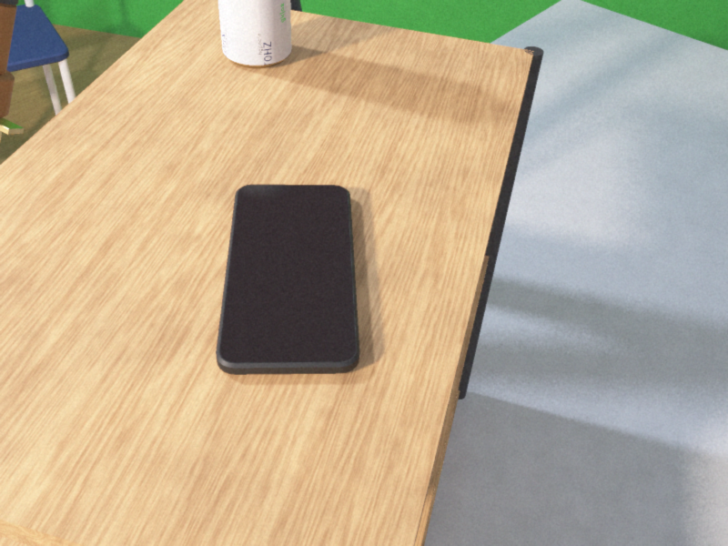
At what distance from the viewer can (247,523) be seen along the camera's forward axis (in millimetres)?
300

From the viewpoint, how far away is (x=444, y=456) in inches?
33.05

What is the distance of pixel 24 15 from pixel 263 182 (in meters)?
2.526

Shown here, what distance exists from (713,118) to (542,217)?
506mm

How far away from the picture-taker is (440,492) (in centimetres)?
82.5

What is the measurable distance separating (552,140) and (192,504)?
46.29 inches

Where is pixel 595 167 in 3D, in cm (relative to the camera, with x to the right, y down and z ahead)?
(40.2, -18.3, 129.7)

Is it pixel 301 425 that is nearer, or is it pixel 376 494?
pixel 376 494

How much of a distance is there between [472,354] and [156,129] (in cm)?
48.6

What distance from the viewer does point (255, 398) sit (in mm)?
345

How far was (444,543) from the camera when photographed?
30.78 inches

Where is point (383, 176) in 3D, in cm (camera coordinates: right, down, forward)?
(1.2, -6.2, 47.6)

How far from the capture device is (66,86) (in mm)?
2478

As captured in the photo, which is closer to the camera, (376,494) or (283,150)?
(376,494)

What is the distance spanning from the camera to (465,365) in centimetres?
87.5

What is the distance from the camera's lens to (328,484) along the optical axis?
12.37 inches

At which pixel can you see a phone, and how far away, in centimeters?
(289, 283), 38.9 centimeters

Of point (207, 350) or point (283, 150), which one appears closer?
point (207, 350)
